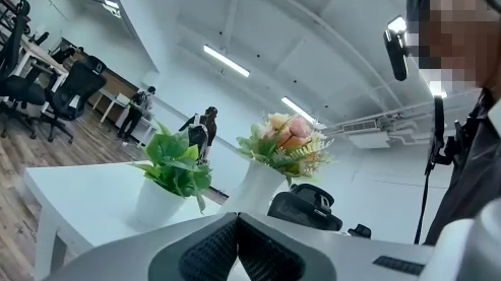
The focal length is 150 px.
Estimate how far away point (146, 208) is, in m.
0.289
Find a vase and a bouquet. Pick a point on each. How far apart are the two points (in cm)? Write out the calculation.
Vase: at (251, 197), depth ≈ 27.8 cm
Bouquet: at (286, 143), depth ≈ 27.6 cm
Offset in the image plane ≈ 12.0 cm
Depth offset = 27.8 - 27.6 = 0.2 cm
Total distance = √(offset in the image plane² + depth offset²) = √(12.0² + 0.2²) = 12.0 cm
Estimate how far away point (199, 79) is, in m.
4.294
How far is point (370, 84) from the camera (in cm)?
220.1
